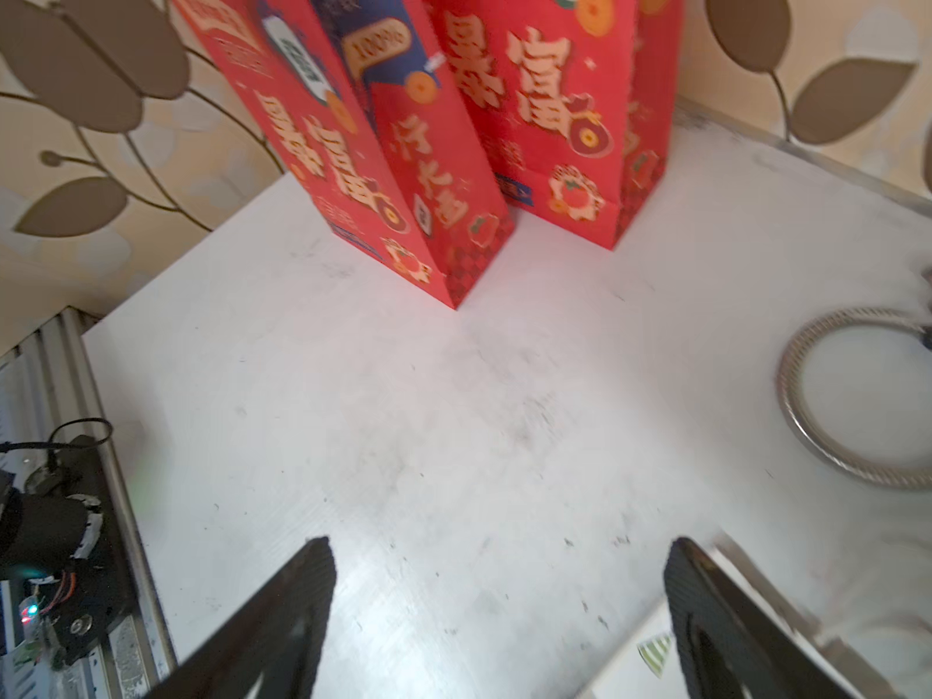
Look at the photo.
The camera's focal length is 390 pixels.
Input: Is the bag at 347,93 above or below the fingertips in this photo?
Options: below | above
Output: above
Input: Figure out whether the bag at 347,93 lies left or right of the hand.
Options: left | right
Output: left
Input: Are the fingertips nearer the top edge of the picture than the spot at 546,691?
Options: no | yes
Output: yes
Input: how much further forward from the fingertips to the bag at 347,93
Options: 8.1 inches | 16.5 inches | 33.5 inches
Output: 8.1 inches
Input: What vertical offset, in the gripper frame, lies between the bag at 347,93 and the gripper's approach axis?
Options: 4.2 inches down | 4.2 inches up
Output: 4.2 inches up
